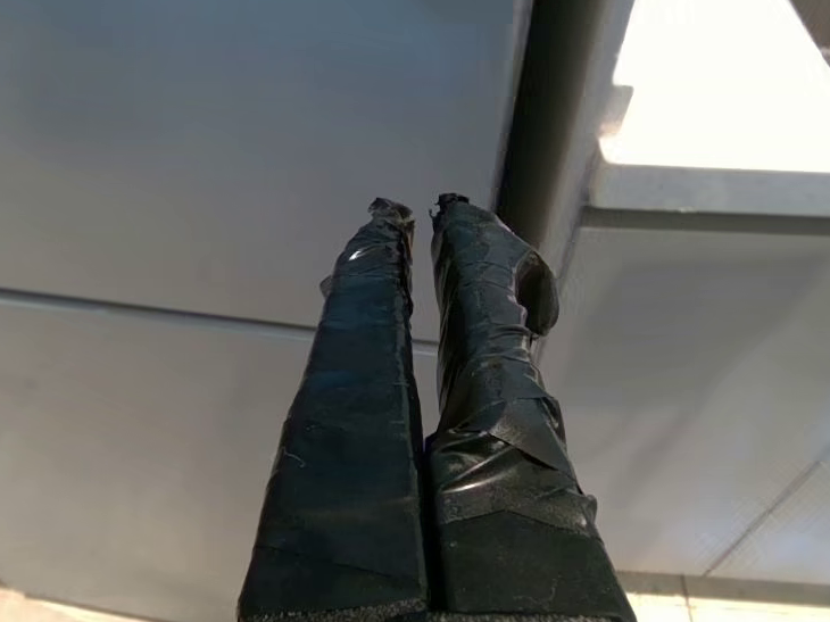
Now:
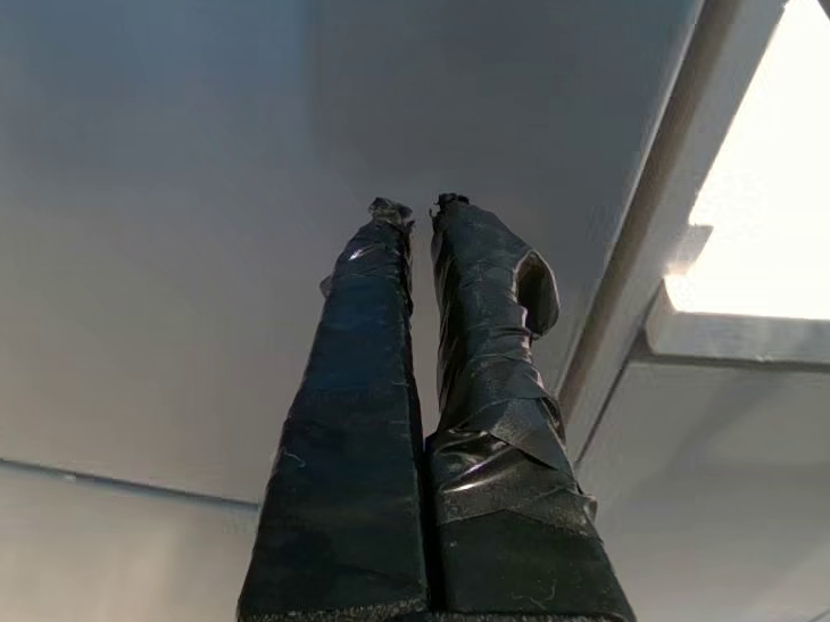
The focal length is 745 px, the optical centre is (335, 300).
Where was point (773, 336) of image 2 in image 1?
[693, 186]
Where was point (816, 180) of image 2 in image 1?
[734, 69]
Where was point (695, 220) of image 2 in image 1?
[617, 81]
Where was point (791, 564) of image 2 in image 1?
[741, 449]
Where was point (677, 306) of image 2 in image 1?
[608, 160]
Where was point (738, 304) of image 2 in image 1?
[661, 158]
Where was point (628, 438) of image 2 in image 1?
[583, 308]
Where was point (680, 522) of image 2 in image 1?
[637, 403]
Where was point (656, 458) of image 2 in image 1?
[610, 331]
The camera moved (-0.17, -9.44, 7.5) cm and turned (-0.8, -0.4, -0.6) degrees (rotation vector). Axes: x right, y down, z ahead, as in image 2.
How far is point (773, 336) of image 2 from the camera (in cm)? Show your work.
In image 1: (693, 186)
Lens distortion: small
Corrected for the turn = (693, 186) rotated by (0.8, 0.4, 0.6) degrees = (701, 179)
Shift in y = 179 − 336 = -157 px
Pixels from centre = 179 − 300 = -121 px
Depth = (focal length × move down − pixels from centre × move ahead) / shift = (745 × (-9.44) − (-121) × 7.5) / (-157) = (-7032.8 − (-907.5)) / (-157) = -6125.3 / (-157) = 39.0 cm
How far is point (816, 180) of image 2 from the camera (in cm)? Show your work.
In image 1: (734, 69)
Lens distortion: small
Corrected for the turn = (734, 69) rotated by (0.8, 0.4, 0.6) degrees = (745, 61)
Shift in y = 61 − 180 = -119 px
Pixels from centre = 61 − 300 = -239 px
Depth = (focal length × move down − pixels from centre × move ahead) / shift = (745 × (-9.44) − (-239) × 7.5) / (-119) = (-7032.8 − (-1792.5)) / (-119) = -5240.3 / (-119) = 44.0 cm
